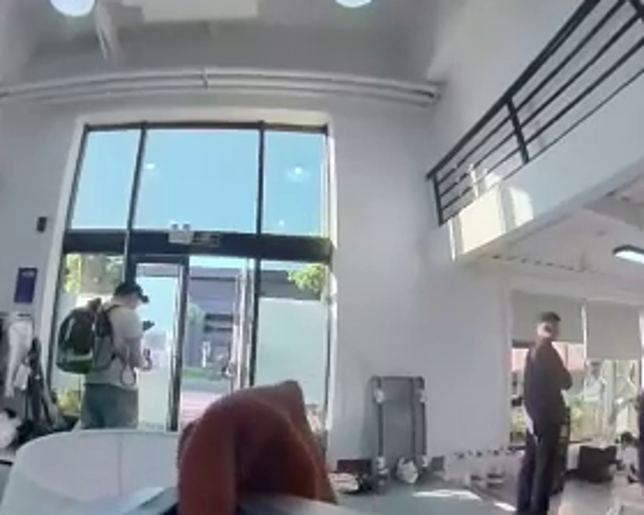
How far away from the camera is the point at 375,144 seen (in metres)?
4.481

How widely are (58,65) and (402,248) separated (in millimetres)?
5013

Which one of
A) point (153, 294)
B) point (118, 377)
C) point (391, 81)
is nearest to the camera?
point (118, 377)

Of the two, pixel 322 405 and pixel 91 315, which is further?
pixel 322 405

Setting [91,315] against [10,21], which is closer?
[91,315]

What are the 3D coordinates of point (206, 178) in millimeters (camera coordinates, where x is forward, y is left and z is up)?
(4125, 1360, 995)

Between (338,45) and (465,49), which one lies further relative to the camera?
(338,45)

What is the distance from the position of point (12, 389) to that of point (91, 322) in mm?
1911

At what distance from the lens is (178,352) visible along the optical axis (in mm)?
3466

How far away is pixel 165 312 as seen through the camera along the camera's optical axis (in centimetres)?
355.1

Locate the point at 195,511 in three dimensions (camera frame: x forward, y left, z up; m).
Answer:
(0.073, 0.030, -0.068)

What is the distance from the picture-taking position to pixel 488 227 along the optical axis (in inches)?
130.00

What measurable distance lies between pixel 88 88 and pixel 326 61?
3010 mm

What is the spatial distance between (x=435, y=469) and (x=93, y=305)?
3.635 m

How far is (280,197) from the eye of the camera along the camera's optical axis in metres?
4.253

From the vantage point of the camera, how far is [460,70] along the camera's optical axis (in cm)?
387.7

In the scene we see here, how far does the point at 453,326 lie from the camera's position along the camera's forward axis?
12.981 ft

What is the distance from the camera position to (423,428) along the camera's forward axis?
11.465 feet

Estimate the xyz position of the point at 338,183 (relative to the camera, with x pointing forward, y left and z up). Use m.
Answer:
(4.236, -0.202, 0.865)

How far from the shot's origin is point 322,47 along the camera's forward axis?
14.521 ft

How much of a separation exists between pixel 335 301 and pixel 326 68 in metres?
2.872

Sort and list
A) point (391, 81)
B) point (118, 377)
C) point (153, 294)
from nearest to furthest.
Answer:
point (118, 377), point (153, 294), point (391, 81)

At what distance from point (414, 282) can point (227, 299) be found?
2.095 metres
